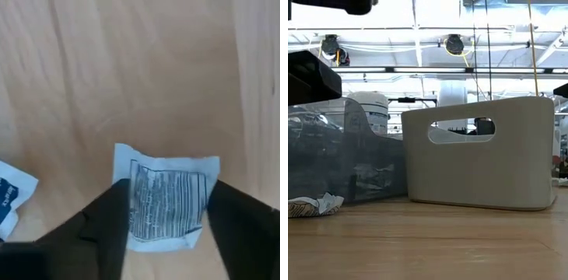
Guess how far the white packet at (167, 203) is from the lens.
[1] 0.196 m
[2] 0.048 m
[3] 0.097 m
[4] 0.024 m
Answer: [3] 0.097 m
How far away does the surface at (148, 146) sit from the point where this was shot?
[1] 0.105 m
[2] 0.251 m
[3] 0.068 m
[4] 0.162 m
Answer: [1] 0.105 m
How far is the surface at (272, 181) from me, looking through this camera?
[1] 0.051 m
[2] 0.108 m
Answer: [2] 0.108 m
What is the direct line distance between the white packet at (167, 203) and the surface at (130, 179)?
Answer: 0.018 m
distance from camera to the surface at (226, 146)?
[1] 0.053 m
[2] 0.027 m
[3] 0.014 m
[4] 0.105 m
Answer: [4] 0.105 m
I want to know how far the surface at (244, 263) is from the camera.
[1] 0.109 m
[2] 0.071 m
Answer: [2] 0.071 m
